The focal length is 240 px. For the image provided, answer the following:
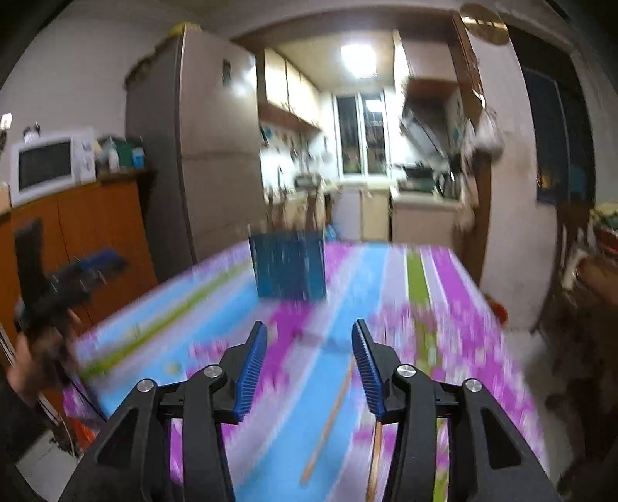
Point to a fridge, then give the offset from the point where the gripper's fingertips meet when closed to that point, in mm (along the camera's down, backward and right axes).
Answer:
(201, 147), offset (-537, -737, -458)

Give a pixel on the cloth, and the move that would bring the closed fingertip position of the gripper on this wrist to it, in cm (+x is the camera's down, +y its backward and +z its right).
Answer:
[444, 348], offset (8.5, -15.7, 19.6)

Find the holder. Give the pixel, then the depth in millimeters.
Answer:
(289,268), 438 millimeters

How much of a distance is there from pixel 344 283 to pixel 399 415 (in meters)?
0.465

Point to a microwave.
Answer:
[46, 166]

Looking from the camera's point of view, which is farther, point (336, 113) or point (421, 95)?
point (336, 113)

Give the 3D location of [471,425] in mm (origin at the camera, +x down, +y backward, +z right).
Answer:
(47, -45, 48)

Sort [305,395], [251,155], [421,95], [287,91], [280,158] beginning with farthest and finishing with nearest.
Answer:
[280,158]
[287,91]
[421,95]
[251,155]
[305,395]

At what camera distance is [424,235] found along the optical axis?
1481 mm

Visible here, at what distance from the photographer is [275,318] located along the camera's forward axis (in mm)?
413

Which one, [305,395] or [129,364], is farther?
[129,364]

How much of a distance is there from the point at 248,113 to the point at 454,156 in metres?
1.214

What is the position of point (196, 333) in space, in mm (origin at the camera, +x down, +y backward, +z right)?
(124, -375, -196)

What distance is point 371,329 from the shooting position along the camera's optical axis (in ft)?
1.170

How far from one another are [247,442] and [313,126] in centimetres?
332.2

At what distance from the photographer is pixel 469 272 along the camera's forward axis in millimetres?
1311

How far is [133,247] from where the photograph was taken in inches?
33.81

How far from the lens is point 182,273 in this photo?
102.3 cm

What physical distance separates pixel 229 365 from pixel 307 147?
3.657 metres

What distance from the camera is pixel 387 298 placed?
0.439 meters

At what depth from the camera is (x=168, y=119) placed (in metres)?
0.761

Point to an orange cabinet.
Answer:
[77,232]
